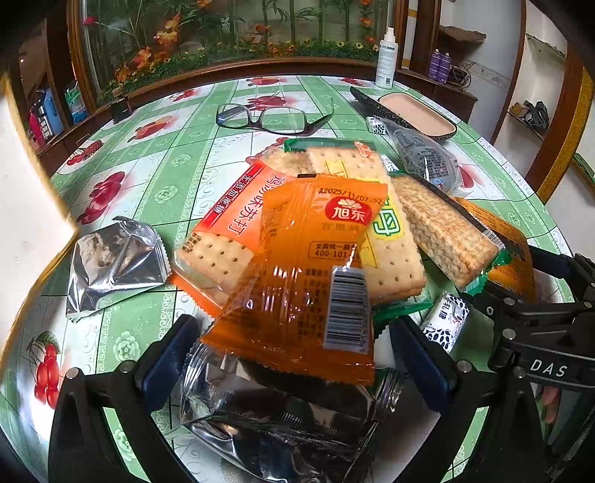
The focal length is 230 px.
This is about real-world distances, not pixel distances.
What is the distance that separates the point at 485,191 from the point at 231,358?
0.292 metres

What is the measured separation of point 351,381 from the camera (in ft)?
0.220

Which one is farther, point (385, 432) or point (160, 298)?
point (160, 298)

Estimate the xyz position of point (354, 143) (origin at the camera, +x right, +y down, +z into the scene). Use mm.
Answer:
(35, -65, 124)

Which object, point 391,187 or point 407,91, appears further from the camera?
point 407,91

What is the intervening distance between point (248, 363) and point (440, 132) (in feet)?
1.112

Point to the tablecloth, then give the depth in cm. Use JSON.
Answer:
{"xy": [156, 174], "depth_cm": 20.0}

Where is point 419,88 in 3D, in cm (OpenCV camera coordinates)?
(71.9, -94.1, 93.2)

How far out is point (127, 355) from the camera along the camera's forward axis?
0.317 ft

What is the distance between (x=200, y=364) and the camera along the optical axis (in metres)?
0.078

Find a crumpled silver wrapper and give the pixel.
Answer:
[115,260]

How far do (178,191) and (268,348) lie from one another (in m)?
0.165

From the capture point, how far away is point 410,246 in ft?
0.343

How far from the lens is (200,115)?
29.7cm

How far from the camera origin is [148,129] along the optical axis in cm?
29.2

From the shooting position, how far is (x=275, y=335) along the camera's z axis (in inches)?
2.90

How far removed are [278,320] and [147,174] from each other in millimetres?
228

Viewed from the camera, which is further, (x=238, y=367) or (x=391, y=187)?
(x=391, y=187)

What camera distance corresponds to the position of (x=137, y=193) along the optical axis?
0.602 ft
